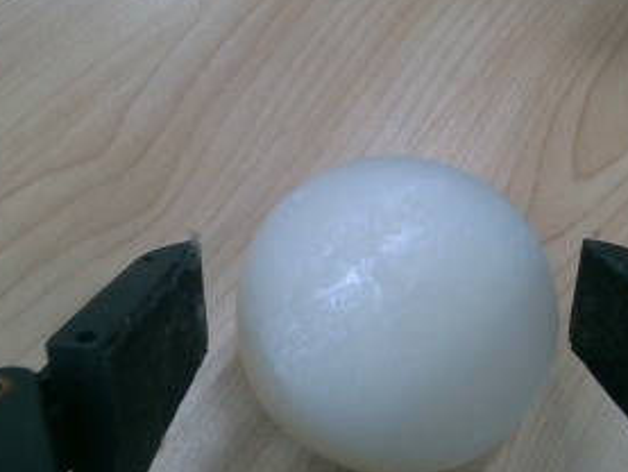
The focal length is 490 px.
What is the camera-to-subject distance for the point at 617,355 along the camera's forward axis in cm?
8.1

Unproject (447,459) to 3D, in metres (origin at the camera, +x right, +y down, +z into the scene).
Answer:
(0.024, 0.040, 0.087)

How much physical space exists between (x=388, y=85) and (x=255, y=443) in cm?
11.1

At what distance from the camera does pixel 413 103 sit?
0.497 feet

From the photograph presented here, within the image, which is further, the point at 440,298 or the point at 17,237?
the point at 17,237

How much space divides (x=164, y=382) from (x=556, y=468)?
9.2 centimetres

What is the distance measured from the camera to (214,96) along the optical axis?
156mm

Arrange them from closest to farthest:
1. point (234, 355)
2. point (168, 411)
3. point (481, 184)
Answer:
point (168, 411)
point (481, 184)
point (234, 355)

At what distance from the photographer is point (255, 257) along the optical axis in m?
0.101

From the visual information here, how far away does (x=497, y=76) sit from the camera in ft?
0.505

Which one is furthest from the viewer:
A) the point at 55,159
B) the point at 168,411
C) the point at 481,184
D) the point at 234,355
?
the point at 55,159

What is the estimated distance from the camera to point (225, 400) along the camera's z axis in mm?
121

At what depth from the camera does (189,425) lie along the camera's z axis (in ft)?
0.392

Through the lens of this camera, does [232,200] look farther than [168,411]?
Yes

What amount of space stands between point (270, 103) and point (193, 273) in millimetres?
80

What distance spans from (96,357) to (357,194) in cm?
5.7

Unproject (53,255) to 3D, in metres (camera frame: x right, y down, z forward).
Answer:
(-0.072, 0.005, 0.138)

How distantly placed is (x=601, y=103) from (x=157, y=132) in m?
0.137

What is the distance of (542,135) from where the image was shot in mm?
145

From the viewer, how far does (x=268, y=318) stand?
9.3 centimetres

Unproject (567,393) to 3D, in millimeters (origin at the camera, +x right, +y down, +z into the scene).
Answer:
(62, 39, 117)

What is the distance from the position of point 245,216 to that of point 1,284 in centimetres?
6.8

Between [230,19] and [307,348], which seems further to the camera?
[230,19]
